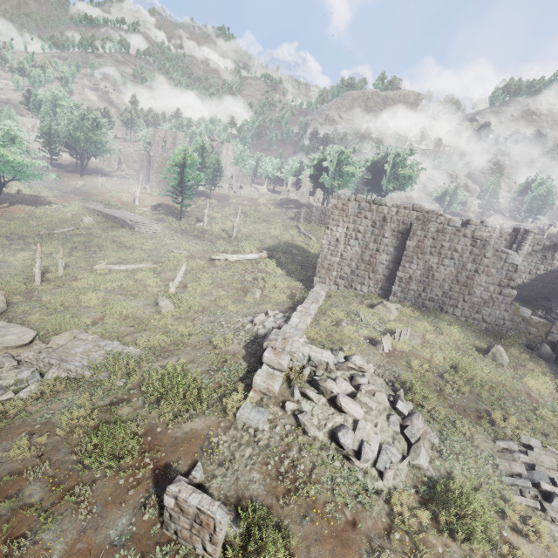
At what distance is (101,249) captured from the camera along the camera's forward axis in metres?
23.7

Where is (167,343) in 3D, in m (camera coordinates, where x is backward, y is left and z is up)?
(-11.91, 4.75, -2.74)

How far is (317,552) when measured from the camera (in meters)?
5.91

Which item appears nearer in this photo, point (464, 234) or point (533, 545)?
point (533, 545)

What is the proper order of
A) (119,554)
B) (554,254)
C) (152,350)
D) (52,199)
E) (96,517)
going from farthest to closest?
(52,199), (554,254), (152,350), (96,517), (119,554)

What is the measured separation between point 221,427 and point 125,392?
3.34 metres

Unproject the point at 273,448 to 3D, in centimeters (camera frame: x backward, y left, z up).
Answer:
(-756, 15, -460)

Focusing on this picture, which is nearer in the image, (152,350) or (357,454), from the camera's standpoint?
(357,454)

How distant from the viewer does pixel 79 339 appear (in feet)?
36.6

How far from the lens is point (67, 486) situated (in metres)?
6.17

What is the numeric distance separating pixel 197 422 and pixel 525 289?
28491mm

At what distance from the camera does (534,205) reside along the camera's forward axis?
60.5m

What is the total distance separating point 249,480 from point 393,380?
679cm

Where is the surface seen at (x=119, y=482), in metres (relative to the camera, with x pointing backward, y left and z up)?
(-6.36, 3.62, -4.64)

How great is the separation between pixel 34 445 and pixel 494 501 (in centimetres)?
1224

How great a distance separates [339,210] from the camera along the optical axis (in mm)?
17781

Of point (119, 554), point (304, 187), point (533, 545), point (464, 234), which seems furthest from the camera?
point (304, 187)

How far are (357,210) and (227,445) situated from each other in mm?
14981

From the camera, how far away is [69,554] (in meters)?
5.29

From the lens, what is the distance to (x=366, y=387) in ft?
29.8

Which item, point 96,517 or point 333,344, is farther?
point 333,344

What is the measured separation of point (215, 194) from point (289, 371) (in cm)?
5234

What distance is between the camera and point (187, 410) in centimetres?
848
